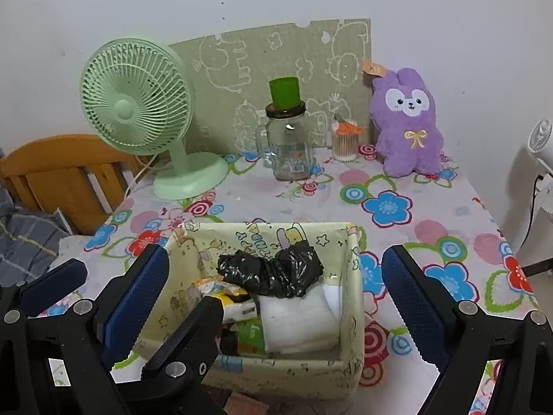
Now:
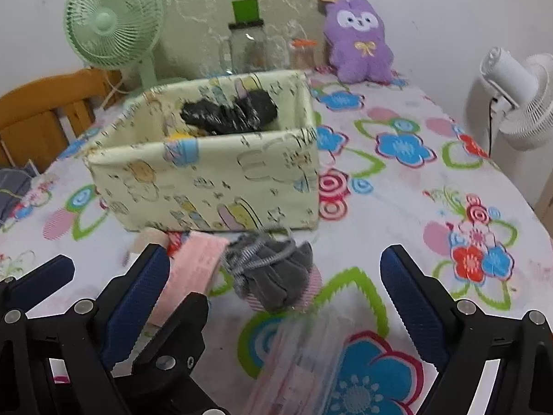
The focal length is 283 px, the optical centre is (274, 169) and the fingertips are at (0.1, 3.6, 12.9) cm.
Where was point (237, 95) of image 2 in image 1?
[279, 244]
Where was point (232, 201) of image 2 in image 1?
[275, 388]
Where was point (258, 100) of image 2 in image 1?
[302, 260]
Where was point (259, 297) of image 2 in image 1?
out of view
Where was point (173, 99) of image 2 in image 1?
[208, 239]
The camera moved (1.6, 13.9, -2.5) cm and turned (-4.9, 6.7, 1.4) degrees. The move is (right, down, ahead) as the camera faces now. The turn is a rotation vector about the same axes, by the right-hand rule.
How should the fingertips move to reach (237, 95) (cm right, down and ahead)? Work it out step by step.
In image 1: (279, 244)
Lens distortion: small
Corrected for the turn = (279, 244) rotated by (4.9, -6.7, -1.4) degrees = (248, 219)
Disparity in y = 219 - 95 = 124 px
Pixels from centre = 219 - 169 = 50 px
Depth = (focal length * move down - pixels from centre * move ahead) / disparity = (283 * 13.9 - 50 * (-2.5)) / 124 = (3933.7 - (-125)) / 124 = 4058.7 / 124 = 32.7 cm
Right of the camera ~ -4.4 cm
Down from the camera ~ -8.8 cm
From the fingertips = (right, down, depth) - fingertips = (-4.4, -8.8, 32.7) - (0.1, 3.6, 12.9) = (-4.5, -12.4, 19.8) cm
Between the fingers? no
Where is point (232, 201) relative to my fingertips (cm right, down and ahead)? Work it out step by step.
In image 1: (275, 388)
Lens distortion: too large to triangulate
Depth ~ 22.2 cm
Right of the camera = (x - centre x) * depth / focal length = (232 - 274) * 22.2 / 283 = -3.3 cm
Down from the camera = (y - centre y) * depth / focal length = (201 - 169) * 22.2 / 283 = 2.5 cm
From the fingertips = (right, down, depth) - fingertips = (-3.3, 2.5, 22.2) - (0.1, 3.6, 12.9) = (-3.4, -1.1, 9.3) cm
Between the fingers? no
